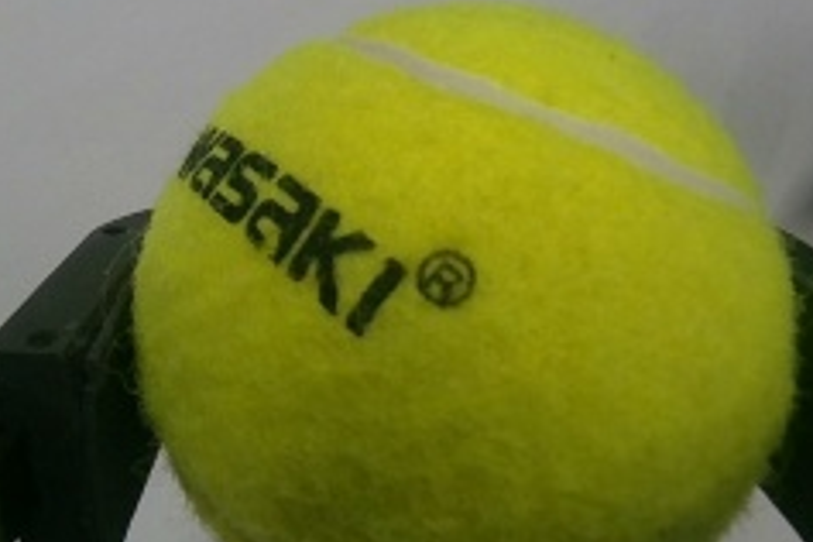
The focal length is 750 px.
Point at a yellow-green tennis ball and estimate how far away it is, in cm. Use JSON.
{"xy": [468, 289], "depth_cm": 4.4}
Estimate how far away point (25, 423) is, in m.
0.071
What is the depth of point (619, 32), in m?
0.298
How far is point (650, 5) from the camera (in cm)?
30.9
